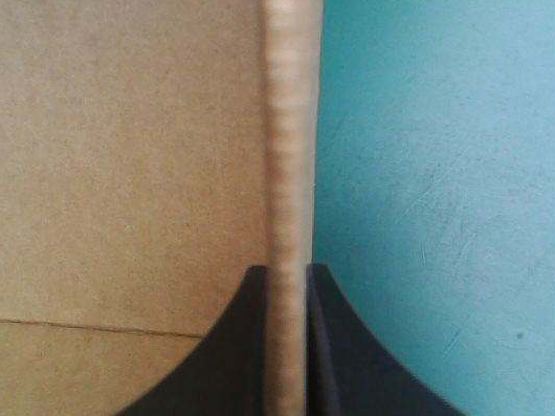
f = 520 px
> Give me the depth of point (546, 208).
It's roughly 0.346 metres from the lens.
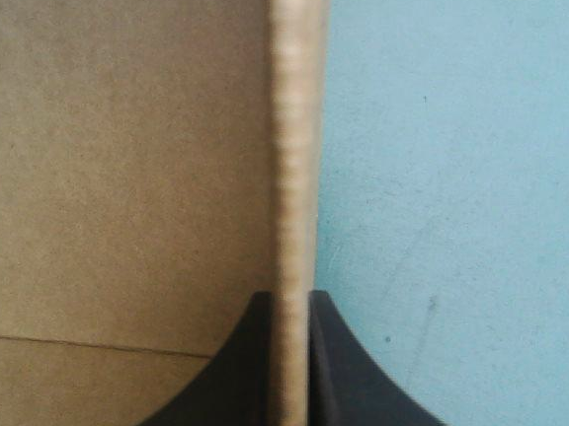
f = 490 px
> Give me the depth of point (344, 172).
It's roughly 0.348 metres from the lens.
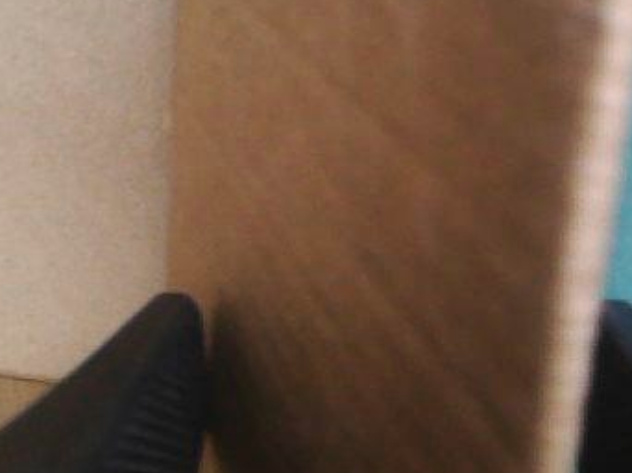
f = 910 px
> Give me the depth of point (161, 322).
It's roughly 0.111 metres from the lens.
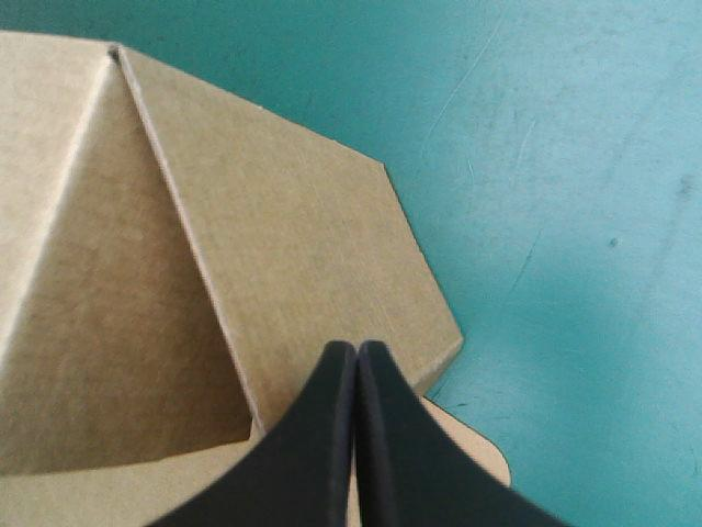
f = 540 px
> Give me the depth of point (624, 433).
It's roughly 0.249 metres from the lens.
